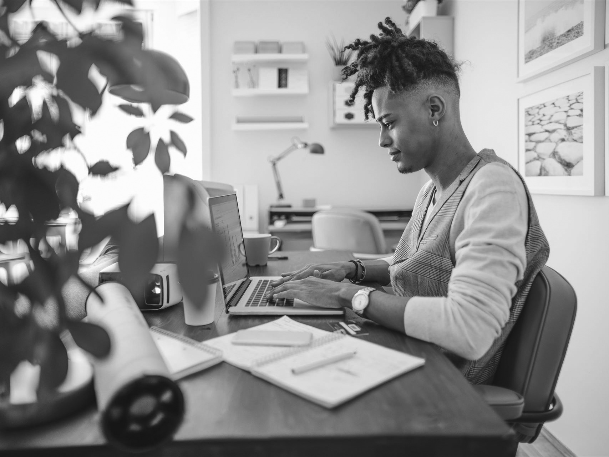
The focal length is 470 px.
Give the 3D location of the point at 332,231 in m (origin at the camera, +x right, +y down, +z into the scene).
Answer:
(0.17, 0.02, 2.78)

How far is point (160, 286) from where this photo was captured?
1.09m

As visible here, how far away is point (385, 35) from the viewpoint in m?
1.41

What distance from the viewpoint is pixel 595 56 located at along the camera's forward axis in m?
1.69

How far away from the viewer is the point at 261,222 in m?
4.13

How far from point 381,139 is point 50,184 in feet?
3.67

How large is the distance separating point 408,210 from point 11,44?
3.62 m

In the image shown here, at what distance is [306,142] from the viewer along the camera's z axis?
13.5ft

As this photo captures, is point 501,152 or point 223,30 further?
point 223,30

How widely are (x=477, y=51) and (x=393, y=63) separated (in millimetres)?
1882

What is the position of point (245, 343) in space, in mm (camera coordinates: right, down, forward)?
(-105, 205, 847)

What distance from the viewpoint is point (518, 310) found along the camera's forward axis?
1.00 meters

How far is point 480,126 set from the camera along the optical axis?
285 cm

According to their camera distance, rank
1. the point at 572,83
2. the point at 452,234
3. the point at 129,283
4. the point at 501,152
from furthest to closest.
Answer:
the point at 501,152 → the point at 572,83 → the point at 452,234 → the point at 129,283

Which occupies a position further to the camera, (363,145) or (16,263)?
(363,145)

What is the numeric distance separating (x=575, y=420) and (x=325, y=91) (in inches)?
122

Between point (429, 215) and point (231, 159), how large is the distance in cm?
303

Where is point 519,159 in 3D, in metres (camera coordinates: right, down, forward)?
(1.06, -0.34, 2.30)

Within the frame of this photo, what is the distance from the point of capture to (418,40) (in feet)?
4.35

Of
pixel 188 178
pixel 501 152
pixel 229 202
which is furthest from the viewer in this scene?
pixel 501 152

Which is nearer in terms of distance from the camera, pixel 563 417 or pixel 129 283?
pixel 129 283

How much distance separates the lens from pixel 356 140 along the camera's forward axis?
4.13 m

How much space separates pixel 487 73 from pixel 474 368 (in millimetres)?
2185
